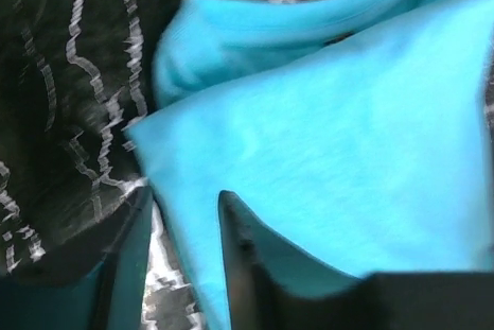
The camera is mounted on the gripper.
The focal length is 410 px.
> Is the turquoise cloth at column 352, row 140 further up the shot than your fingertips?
Yes
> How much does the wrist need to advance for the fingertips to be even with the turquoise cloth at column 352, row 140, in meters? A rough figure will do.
About 0.05 m
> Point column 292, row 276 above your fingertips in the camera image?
No
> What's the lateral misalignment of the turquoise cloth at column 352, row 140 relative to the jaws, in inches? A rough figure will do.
Right 3 in
